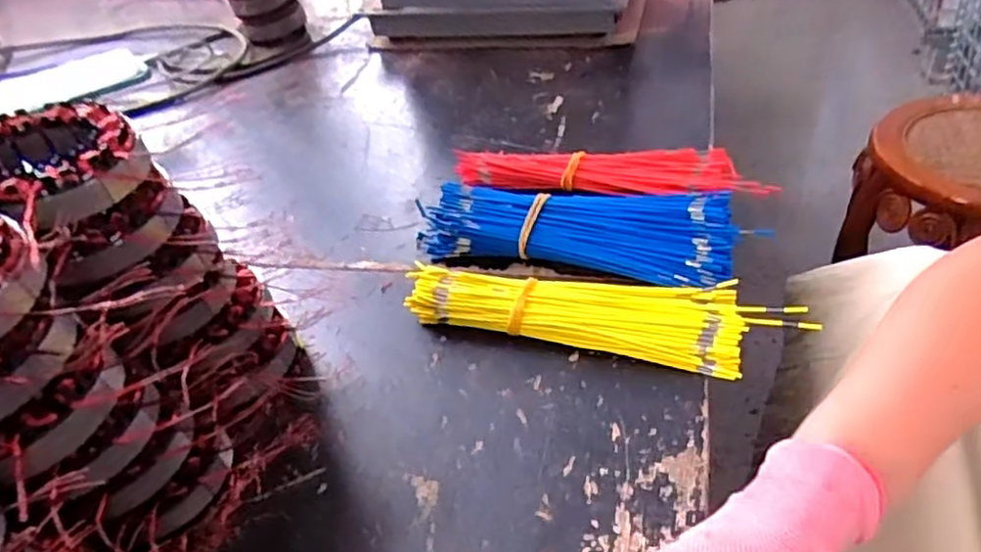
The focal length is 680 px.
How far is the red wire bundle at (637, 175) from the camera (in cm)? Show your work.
Endpoints: (462, 183), (777, 187)
Real size ≈ 28.4 cm
Apparent size = √((777 − 462)² + (187 − 183)²) = 315 px
Distance = focal length × real size / apparent size = 680 × 28.4 / 315 = 61.3 cm
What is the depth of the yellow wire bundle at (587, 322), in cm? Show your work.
Endpoints: (404, 304), (820, 327)
Real size ≈ 29.8 cm
Apparent size = √((820 − 404)² + (327 − 304)²) = 417 px
Distance = focal length × real size / apparent size = 680 × 29.8 / 417 = 48.6 cm
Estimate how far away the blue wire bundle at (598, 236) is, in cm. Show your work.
Endpoints: (418, 233), (736, 242)
Real size ≈ 25.7 cm
Apparent size = √((736 − 418)² + (242 − 233)²) = 318 px
Distance = focal length × real size / apparent size = 680 × 25.7 / 318 = 55.0 cm
